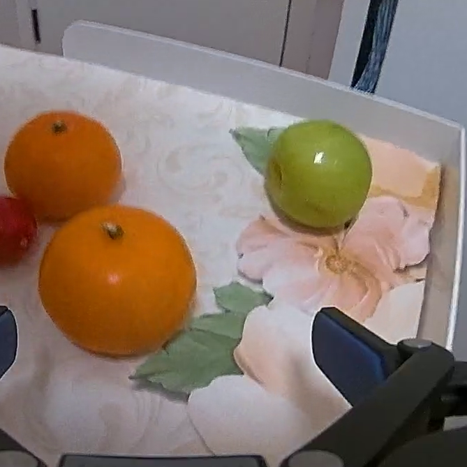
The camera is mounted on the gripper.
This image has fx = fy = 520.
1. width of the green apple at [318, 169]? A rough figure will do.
A gripper closing on the green apple at [318, 169] needs an opening of about 5 centimetres.
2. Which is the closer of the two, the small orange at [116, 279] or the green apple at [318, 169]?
Of the small orange at [116, 279] and the green apple at [318, 169], the camera is closer to the small orange.
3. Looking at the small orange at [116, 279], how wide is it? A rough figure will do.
The width of the small orange at [116, 279] is 6 centimetres.
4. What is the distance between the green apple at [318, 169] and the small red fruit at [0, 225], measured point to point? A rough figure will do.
The real-world distance between the green apple at [318, 169] and the small red fruit at [0, 225] is approximately 15 centimetres.
